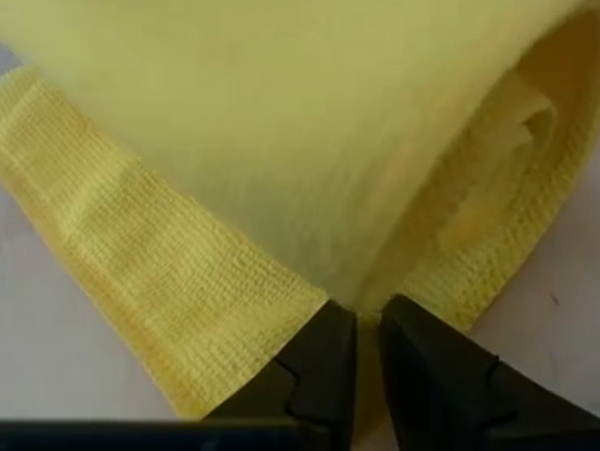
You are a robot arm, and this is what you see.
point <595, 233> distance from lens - 11.1 centimetres.
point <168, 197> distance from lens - 15.7 centimetres.
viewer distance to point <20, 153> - 18.6 centimetres.
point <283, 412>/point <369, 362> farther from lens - Point <369, 362>.
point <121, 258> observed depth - 15.3 centimetres.
